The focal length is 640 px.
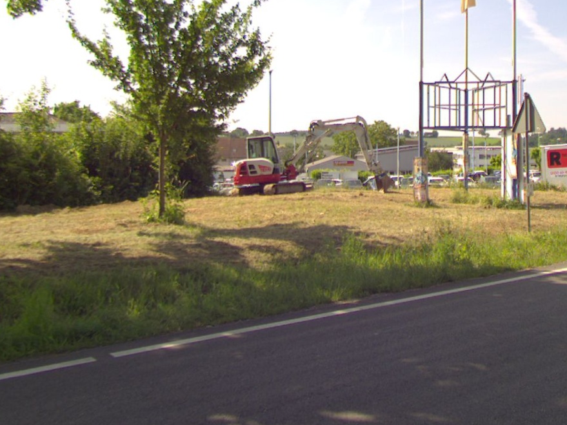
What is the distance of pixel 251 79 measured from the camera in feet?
45.1

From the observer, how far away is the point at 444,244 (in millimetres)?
10269

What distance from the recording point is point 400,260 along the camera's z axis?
10845 millimetres

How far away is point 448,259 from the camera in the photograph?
8.73 m

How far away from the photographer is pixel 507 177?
22.3m

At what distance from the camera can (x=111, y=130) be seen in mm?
25901

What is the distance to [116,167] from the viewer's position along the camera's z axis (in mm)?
26010

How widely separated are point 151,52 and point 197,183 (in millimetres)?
16495

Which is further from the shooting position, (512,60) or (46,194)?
(46,194)

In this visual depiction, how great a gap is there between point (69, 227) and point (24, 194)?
29.6ft

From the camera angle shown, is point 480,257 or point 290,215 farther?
point 290,215

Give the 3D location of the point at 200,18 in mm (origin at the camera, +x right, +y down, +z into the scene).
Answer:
(-1657, -3744, 12773)

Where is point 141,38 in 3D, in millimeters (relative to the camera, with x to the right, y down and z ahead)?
(-3091, -3684, 14097)

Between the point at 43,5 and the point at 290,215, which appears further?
the point at 290,215

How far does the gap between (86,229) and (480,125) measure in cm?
1404

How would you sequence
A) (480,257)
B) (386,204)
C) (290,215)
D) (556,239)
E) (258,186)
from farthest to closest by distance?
(258,186) > (386,204) > (290,215) > (556,239) > (480,257)

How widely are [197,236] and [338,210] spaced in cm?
527

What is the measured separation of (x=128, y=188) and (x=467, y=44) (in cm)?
1470

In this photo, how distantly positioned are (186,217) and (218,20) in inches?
180

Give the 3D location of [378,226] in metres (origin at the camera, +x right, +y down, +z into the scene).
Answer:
(2.08, 0.28, 13.79)

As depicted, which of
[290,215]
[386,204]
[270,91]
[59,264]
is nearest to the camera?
[59,264]

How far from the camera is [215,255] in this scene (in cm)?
1051

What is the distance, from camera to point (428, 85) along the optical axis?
2255 cm
